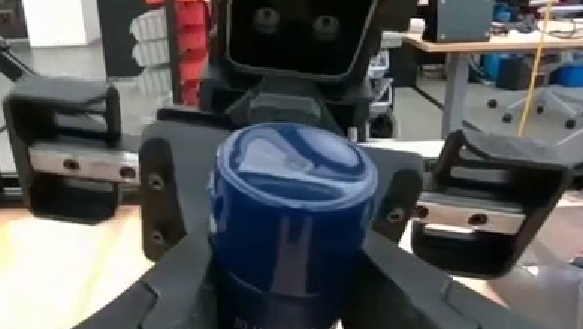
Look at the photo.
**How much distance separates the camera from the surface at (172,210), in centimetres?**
14.0 centimetres

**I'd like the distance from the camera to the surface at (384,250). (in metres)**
0.087 metres

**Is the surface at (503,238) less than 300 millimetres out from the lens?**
yes

